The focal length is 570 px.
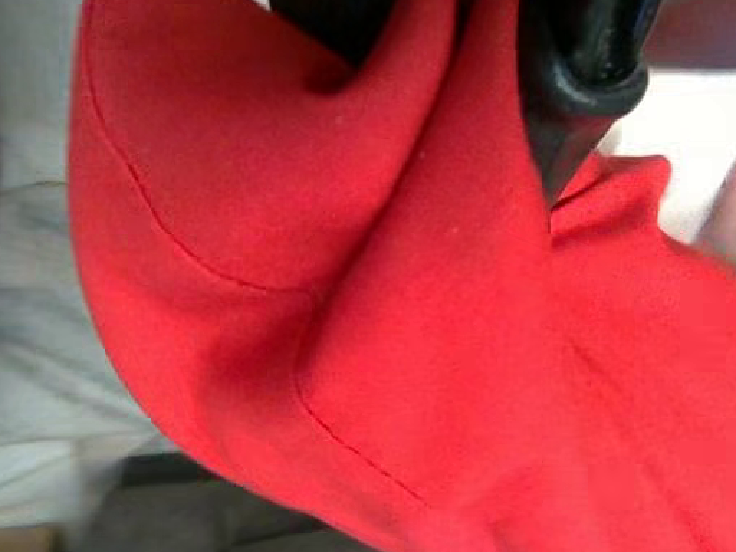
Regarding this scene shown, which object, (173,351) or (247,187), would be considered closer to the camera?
(247,187)

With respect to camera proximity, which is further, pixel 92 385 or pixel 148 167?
pixel 92 385

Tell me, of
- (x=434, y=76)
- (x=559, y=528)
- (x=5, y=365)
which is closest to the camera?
(x=434, y=76)

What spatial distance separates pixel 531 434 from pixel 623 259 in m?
0.048

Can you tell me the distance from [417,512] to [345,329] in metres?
0.032

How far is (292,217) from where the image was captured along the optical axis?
6.5 centimetres

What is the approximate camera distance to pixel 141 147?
0.073 m

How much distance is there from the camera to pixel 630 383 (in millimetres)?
102

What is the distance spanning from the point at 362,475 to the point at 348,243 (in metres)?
0.032

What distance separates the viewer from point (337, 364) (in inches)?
2.67

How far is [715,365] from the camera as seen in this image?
11.2cm

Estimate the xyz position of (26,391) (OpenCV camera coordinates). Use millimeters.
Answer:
(-500, 171, 858)

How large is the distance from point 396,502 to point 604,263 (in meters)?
0.058

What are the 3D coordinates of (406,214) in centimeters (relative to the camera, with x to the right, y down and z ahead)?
(0.4, -0.6, 6.0)

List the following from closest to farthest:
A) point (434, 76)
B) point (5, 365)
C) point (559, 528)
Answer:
point (434, 76)
point (559, 528)
point (5, 365)

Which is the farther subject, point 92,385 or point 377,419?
point 92,385

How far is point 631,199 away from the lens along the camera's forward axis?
0.351 feet

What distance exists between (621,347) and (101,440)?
3.247ft

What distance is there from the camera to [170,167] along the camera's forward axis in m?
0.071

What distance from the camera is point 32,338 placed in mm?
825

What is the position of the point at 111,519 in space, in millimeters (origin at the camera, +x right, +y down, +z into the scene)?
(-375, 357, 839)

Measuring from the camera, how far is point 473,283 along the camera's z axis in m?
0.061

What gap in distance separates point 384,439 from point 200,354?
3.3cm
